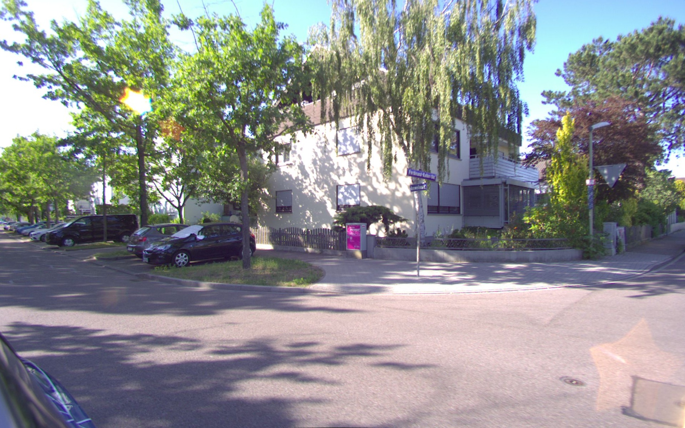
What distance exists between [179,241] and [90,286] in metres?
3.49

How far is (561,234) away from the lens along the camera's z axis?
12106 millimetres

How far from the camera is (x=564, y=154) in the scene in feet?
54.5

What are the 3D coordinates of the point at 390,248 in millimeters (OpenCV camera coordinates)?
(1926, 1260, 12831)

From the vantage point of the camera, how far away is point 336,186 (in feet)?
59.3

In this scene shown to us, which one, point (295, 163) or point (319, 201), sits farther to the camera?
point (295, 163)

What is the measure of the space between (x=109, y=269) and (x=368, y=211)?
31.2ft

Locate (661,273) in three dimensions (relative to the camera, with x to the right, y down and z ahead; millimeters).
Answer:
(9031, 1634, 9922)

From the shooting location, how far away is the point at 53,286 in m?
8.59

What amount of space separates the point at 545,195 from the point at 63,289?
1572cm

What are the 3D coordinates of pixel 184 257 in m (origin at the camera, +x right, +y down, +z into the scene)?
(-5.17, 1.47, 12.09)

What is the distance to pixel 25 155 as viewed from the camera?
96.8 ft

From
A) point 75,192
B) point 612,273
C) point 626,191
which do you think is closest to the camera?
point 612,273

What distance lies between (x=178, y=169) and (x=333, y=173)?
43.1ft

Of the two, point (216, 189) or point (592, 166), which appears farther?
point (216, 189)

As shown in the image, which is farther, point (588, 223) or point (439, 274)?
point (588, 223)

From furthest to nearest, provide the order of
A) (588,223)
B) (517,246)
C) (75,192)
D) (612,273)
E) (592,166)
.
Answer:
(75,192) → (592,166) → (588,223) → (517,246) → (612,273)

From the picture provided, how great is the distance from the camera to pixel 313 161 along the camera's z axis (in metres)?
19.3

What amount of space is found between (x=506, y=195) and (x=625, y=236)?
487cm

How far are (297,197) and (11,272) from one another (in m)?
12.3

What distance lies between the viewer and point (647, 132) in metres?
14.5

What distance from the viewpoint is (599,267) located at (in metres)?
10.6

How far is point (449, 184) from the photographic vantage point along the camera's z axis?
1735cm
